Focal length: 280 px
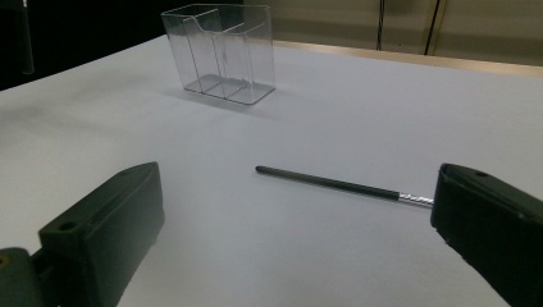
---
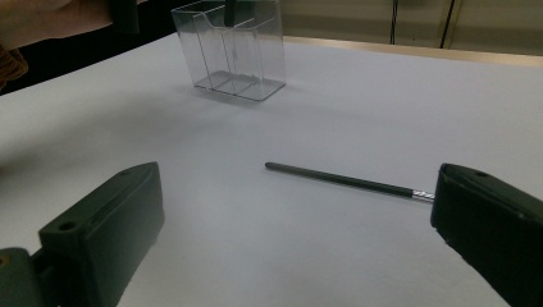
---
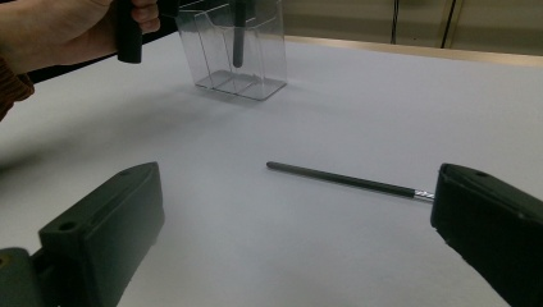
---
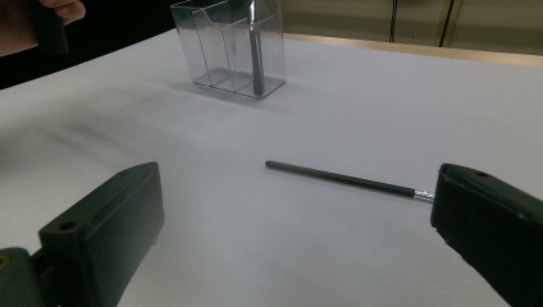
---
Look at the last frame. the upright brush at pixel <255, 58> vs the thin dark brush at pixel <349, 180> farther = upright brush
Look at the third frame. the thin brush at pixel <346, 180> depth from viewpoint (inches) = 8.5
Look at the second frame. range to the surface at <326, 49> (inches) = 17.8
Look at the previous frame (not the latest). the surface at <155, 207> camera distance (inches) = 3.1
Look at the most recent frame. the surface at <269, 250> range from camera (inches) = 6.9
